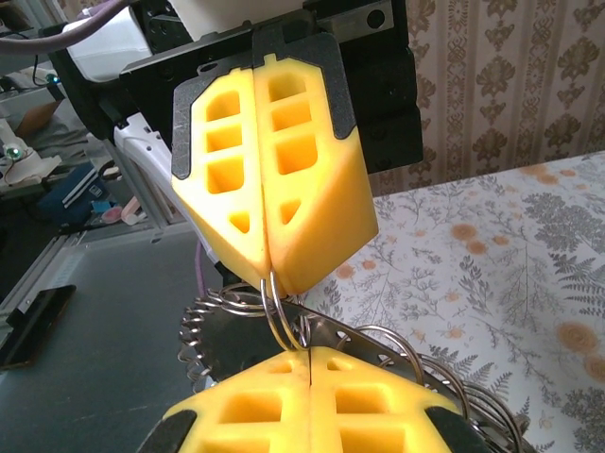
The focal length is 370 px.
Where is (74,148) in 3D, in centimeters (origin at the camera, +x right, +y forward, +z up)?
(-79.8, 126.1, 26.8)

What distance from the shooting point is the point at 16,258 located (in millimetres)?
840

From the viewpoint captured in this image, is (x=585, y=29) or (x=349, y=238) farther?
(x=585, y=29)

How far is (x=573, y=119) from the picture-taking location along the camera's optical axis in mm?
715

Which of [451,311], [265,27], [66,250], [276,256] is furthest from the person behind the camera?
[66,250]

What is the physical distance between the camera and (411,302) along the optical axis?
50.8 centimetres

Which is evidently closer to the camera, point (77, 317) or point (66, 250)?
point (77, 317)

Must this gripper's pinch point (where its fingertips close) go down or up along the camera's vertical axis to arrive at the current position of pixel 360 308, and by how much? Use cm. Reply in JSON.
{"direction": "down", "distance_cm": 8.0}

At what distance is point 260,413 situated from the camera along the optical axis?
0.239 ft

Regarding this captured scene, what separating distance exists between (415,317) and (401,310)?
2.1 centimetres

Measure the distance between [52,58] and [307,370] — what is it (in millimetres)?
442

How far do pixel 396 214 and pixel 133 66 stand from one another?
1.903 feet

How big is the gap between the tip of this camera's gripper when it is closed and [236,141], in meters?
0.063

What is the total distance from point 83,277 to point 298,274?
30.45 inches

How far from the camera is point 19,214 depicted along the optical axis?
3.365ft

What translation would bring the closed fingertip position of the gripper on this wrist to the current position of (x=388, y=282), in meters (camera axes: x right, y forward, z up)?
(0.122, 0.451, -0.048)

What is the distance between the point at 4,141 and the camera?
107.5 cm

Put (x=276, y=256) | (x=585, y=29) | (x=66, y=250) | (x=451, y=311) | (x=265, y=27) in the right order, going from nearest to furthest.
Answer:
(x=276, y=256), (x=265, y=27), (x=451, y=311), (x=585, y=29), (x=66, y=250)

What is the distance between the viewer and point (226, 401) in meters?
0.067

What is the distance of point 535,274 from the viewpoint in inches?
19.68

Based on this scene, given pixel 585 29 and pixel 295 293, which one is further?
pixel 585 29

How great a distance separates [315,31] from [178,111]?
4.9cm

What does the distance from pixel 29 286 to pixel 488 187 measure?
0.912 meters

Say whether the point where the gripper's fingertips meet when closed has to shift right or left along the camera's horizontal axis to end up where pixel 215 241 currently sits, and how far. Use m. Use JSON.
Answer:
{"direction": "left", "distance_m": 0.024}

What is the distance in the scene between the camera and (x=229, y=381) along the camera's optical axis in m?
0.074

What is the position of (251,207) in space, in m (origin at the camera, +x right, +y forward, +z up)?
(-0.013, 0.087, 0.004)

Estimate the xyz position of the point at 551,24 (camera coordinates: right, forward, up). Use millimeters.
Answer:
(412, 610, 338)
